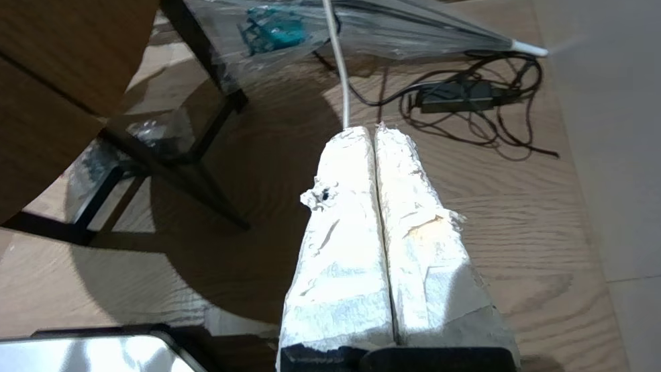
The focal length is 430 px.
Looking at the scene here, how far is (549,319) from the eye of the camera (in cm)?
60.3

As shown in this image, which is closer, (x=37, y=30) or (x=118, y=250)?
(x=37, y=30)

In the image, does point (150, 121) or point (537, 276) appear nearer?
point (537, 276)

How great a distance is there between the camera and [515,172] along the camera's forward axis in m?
0.659

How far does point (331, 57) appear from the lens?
764mm

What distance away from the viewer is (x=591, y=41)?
557 mm

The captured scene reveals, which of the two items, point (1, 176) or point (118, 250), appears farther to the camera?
point (118, 250)

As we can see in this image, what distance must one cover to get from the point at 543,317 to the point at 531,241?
0.107m

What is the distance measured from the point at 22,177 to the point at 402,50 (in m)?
0.575

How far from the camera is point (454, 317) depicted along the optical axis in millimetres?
74

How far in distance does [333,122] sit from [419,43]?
0.631ft

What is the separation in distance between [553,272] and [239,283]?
468 mm

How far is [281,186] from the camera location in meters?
0.713

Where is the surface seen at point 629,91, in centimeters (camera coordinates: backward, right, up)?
(-48.5, 34.5, 10.9)

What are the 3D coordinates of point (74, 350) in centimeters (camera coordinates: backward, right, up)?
(-42.8, -25.4, -16.2)

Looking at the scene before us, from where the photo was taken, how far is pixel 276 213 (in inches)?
27.67

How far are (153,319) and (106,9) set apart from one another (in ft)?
1.793

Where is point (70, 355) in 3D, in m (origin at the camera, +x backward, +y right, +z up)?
(-0.427, -0.257, -0.167)

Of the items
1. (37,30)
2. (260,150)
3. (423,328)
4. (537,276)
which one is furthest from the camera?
(260,150)

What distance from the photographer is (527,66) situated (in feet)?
2.295

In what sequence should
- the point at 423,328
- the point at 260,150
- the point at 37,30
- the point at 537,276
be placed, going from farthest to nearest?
the point at 260,150 → the point at 537,276 → the point at 37,30 → the point at 423,328

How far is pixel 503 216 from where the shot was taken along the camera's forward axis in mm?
651

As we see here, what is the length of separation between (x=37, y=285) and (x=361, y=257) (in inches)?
32.52
